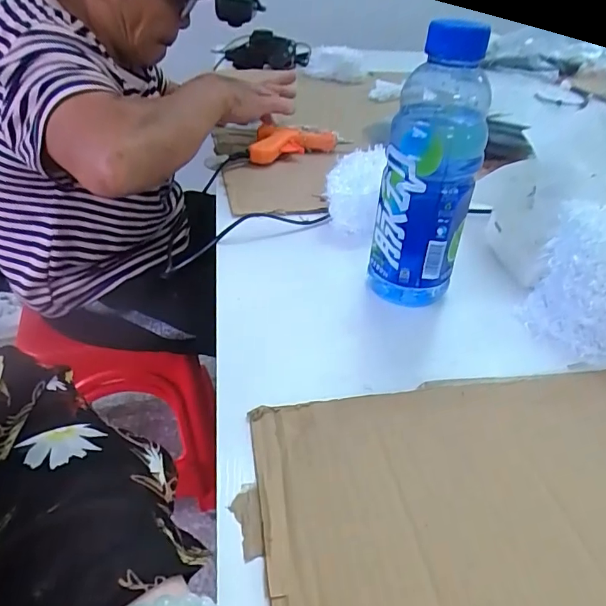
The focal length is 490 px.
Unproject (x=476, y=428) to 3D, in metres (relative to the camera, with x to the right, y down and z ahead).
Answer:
(0.108, 0.078, 0.303)

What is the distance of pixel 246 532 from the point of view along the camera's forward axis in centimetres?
25.1

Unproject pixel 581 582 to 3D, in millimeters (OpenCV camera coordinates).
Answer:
(136, 136, 237)

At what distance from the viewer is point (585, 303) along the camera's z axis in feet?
1.223

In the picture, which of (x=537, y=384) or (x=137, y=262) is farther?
(x=137, y=262)

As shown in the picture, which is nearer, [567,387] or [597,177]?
[567,387]

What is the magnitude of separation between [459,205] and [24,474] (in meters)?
0.325

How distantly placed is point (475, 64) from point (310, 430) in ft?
0.869

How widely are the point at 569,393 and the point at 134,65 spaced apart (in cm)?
75.3

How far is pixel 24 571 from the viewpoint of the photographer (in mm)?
203

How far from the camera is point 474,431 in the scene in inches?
11.87

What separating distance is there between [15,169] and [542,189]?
1.976 ft

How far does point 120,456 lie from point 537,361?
1.088 feet

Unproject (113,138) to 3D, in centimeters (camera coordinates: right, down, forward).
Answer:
(-20.2, -17.4, 51.6)

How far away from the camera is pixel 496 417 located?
0.313 metres

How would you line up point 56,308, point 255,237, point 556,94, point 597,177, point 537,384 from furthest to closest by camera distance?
point 556,94
point 56,308
point 255,237
point 597,177
point 537,384

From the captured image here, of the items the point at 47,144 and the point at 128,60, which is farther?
the point at 128,60

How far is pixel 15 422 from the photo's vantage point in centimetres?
22.4

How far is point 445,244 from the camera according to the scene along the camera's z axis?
0.385 m

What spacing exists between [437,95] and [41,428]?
0.324m

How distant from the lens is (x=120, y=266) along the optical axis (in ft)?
2.543

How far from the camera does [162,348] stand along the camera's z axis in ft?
2.652

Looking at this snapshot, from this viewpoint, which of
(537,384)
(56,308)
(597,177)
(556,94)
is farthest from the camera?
(556,94)
